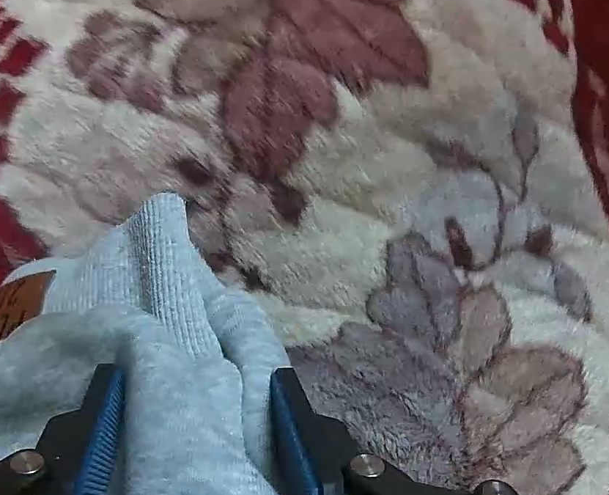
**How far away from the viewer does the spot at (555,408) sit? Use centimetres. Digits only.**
15.8

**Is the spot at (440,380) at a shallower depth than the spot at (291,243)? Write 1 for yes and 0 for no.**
1

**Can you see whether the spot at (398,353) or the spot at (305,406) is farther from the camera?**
spot at (398,353)

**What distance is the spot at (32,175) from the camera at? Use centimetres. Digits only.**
18.8

